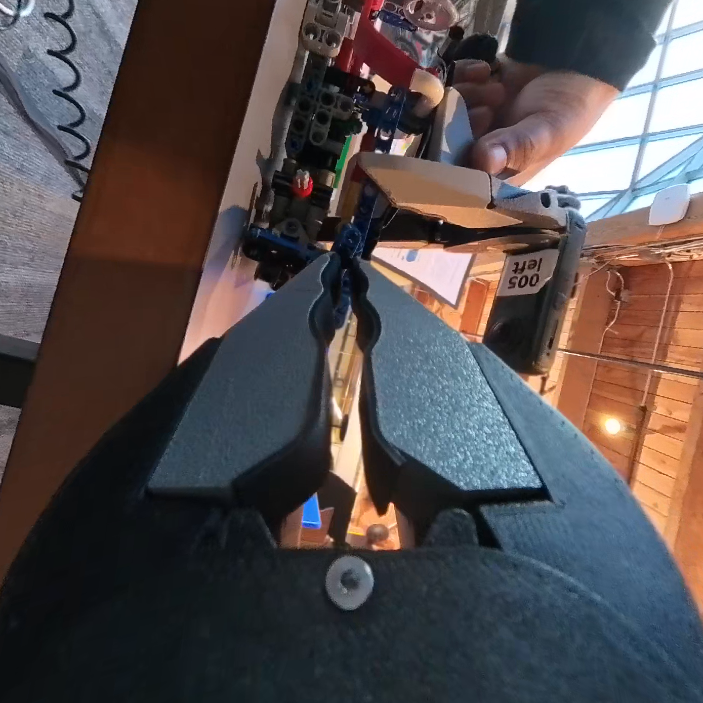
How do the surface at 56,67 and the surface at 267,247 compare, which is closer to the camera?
The surface at 267,247
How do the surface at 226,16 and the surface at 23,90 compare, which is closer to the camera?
The surface at 226,16
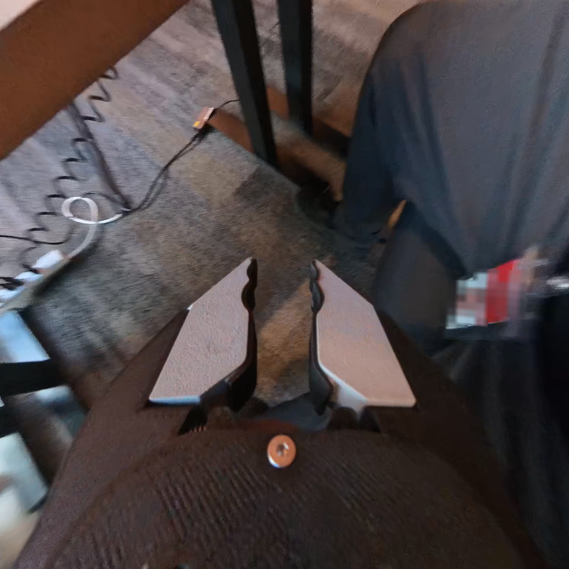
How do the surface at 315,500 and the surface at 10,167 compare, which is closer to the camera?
The surface at 315,500
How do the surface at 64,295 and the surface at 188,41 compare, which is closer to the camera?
The surface at 64,295
